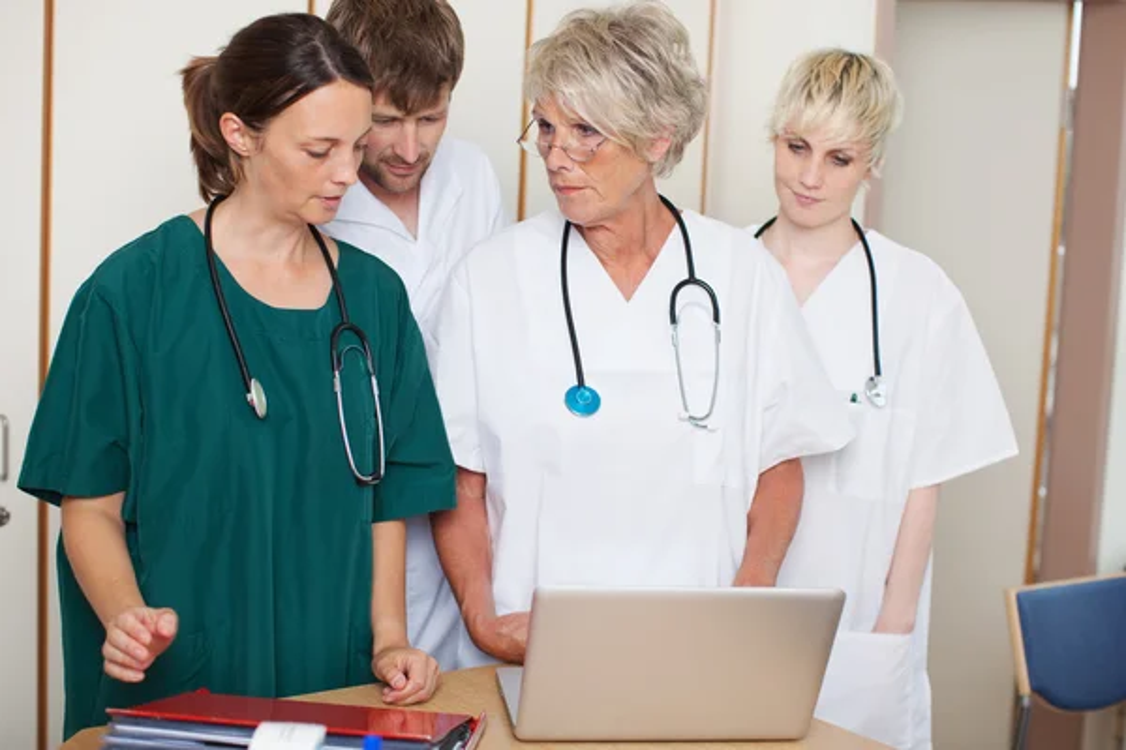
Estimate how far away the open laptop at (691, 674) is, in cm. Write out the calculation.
Edges: (499, 669), (826, 667)
Real span: about 36.7 cm
Span in the image = sqrt((826 - 499)^2 + (669 - 667)^2) = 327 px
Focal length: about 1280 px
Distance = focal length * real span / span in the image = 1280 * 36.7 / 327 = 143.7 cm
